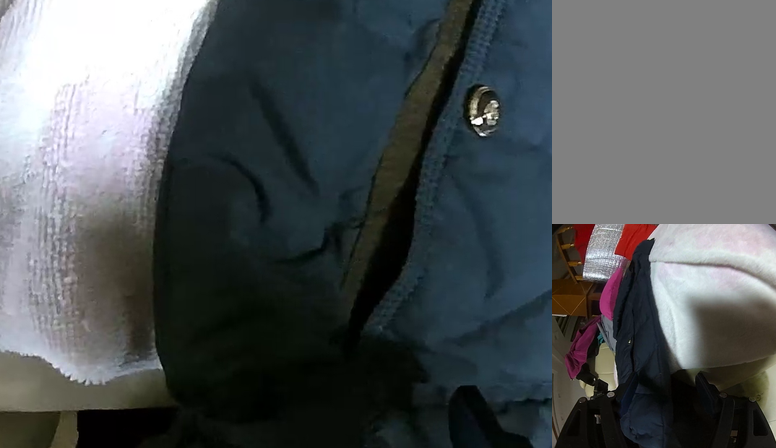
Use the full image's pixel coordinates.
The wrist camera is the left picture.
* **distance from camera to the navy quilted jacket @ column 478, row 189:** 4.9 inches
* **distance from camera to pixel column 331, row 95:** 4.3 inches
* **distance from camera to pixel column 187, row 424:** 4.2 inches
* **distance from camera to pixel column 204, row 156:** 4.1 inches
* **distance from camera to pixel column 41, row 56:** 3.3 inches
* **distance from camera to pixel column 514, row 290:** 5.2 inches
